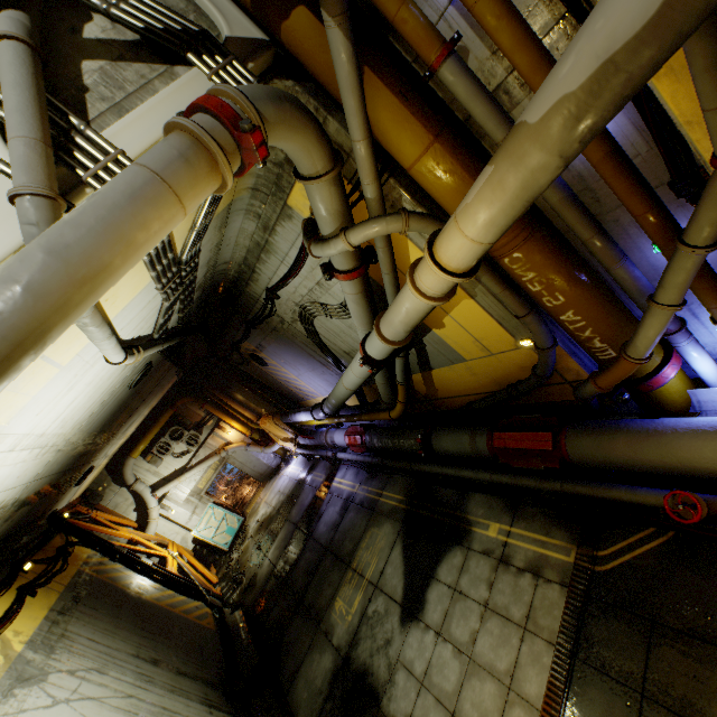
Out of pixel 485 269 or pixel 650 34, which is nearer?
pixel 650 34

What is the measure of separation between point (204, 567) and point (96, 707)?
11684mm

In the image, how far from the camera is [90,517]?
14633 mm

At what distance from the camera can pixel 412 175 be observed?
13.9ft

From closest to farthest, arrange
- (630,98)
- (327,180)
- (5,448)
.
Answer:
(630,98) < (327,180) < (5,448)

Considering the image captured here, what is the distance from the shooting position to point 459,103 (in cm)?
363

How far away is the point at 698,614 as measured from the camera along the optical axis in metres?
3.96

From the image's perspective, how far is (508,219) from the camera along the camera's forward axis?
3.02 m

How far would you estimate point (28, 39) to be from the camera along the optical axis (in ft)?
8.64

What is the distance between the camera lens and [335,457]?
46.3 ft

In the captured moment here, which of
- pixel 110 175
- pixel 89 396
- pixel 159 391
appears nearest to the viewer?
pixel 110 175

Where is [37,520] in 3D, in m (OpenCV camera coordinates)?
(-9.49, 4.79, 10.60)

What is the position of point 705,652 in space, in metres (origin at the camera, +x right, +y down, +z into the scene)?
(3.63, 3.08, 3.76)

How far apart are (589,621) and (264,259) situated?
8196 millimetres

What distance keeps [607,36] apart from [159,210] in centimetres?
299

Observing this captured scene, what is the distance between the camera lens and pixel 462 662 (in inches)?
222

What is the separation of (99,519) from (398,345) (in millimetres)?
16144

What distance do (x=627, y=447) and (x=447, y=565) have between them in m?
4.01

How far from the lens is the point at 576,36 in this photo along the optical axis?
6.76ft

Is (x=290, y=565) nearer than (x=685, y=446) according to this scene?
No

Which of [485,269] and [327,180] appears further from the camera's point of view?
[485,269]

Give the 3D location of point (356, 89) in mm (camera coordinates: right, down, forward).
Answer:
(-17, -2698, 3590)

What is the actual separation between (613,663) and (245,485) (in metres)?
21.4
